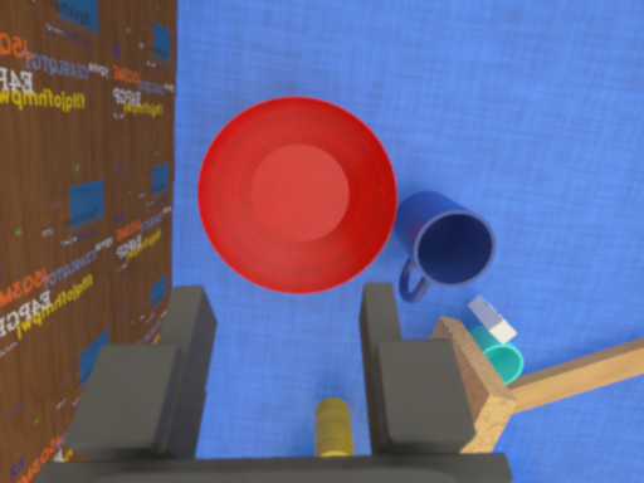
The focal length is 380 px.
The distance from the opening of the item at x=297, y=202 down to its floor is 4.1 cm.
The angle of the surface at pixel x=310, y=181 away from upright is 90 degrees.
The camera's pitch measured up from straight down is 17 degrees.
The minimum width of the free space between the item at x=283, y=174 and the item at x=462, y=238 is 1.0 cm.
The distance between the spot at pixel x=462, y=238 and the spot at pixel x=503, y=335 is 10.2 cm.
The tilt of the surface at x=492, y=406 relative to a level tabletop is 1 degree.
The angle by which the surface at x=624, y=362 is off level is 0 degrees.
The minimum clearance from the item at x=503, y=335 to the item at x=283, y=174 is 13.3 cm.
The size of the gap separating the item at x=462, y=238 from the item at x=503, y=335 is 7.2 cm.
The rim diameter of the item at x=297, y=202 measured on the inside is 17.7 cm.
